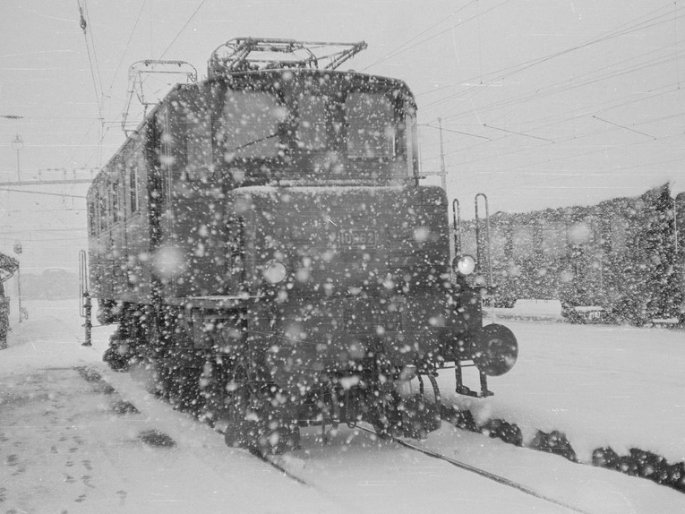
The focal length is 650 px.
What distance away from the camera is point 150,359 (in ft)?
30.7

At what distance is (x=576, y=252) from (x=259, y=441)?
1638 centimetres

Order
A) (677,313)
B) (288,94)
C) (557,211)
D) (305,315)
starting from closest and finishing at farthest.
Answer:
1. (305,315)
2. (288,94)
3. (677,313)
4. (557,211)

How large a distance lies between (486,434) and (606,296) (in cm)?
1339

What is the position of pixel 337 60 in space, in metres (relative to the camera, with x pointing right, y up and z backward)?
(-0.07, 2.66, -8.77)

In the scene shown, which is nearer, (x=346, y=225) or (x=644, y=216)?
(x=346, y=225)

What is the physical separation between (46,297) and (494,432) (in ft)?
255

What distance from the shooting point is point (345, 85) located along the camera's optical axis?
7.25m

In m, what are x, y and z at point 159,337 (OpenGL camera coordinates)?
(-2.32, -1.02, -8.21)

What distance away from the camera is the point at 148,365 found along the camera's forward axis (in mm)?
9843

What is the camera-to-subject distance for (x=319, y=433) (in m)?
7.12

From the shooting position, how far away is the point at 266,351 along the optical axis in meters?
5.61

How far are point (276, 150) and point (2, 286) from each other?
16.0 metres

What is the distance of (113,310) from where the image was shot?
40.7ft

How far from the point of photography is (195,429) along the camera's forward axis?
716 cm

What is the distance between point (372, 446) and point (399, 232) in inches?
83.8

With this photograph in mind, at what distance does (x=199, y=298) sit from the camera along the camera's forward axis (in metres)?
6.29

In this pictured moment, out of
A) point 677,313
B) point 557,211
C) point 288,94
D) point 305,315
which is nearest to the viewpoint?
point 305,315

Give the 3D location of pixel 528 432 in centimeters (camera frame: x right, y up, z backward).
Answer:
(176, -166, -613)

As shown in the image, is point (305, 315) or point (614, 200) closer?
point (305, 315)

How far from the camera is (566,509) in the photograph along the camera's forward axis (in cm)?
432

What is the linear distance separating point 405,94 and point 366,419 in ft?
12.4

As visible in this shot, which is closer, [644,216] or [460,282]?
[460,282]
